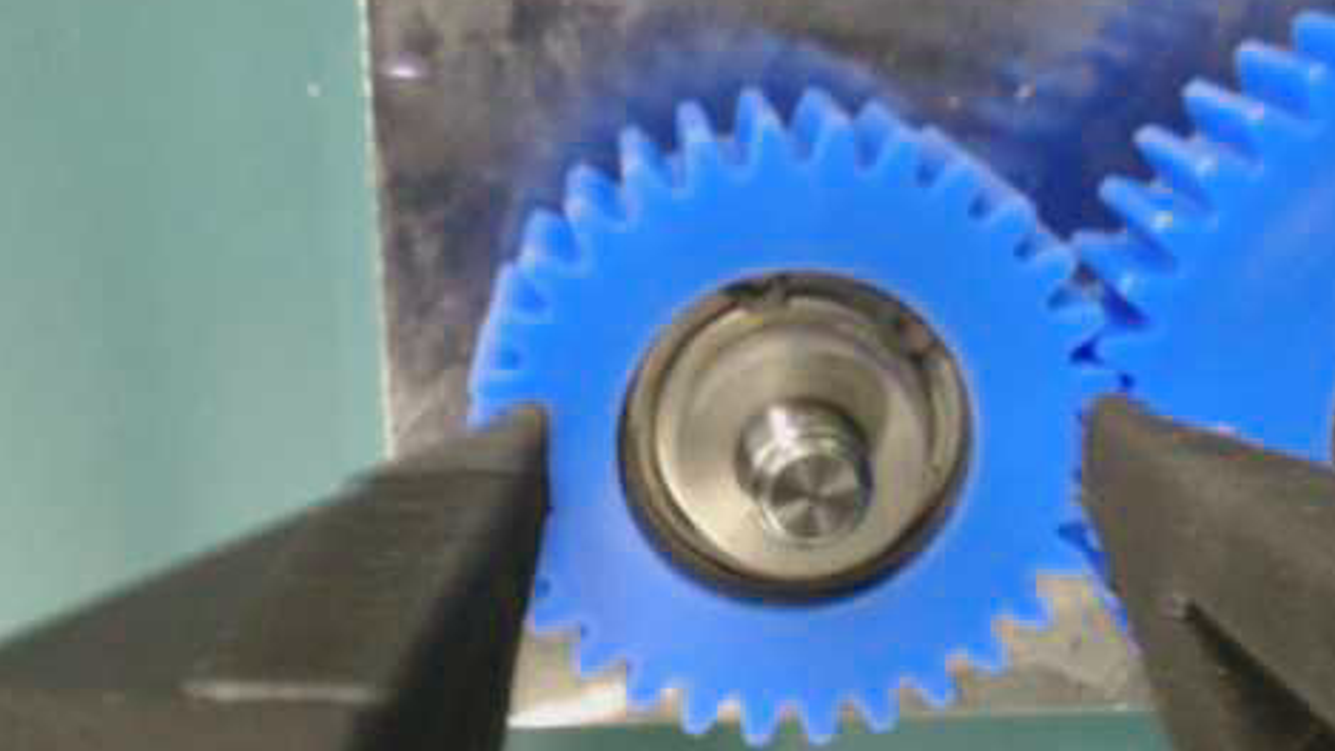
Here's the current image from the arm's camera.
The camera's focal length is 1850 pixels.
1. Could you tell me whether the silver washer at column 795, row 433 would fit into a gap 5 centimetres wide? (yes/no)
Yes
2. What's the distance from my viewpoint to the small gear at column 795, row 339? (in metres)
0.180
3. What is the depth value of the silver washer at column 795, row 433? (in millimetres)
172
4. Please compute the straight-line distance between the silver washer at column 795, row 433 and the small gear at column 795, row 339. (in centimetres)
1.2
